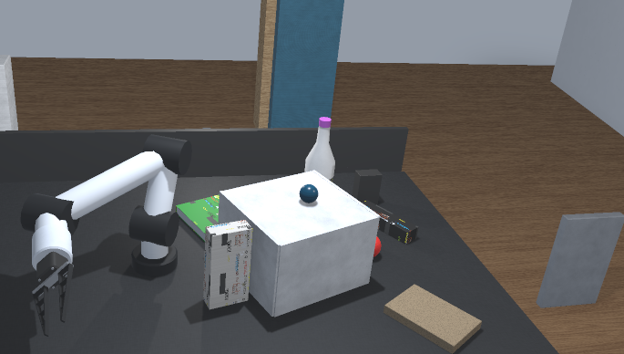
the ball located at x=309, y=193 distance to camera = 4.7 feet
depth at the box located at x=227, y=264 = 4.3 feet
nearest to cam (the spot at x=105, y=188|the spot at x=457, y=255) = the spot at x=105, y=188
